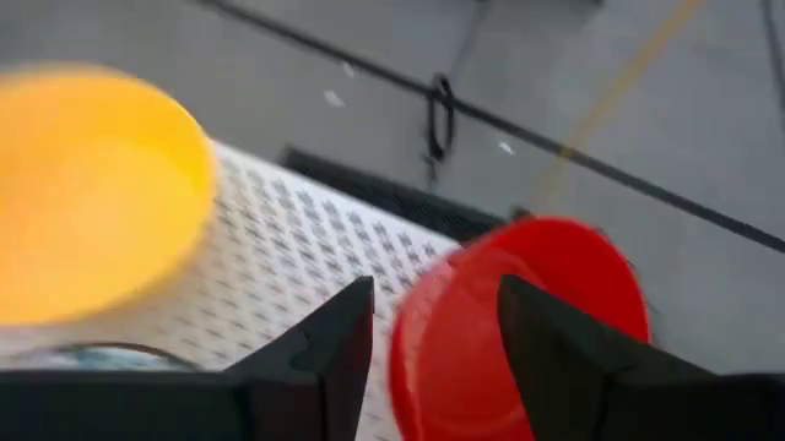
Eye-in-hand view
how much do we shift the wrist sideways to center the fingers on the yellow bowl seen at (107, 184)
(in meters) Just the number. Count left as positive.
0.152
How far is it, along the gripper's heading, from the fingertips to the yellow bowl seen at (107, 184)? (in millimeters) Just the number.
92
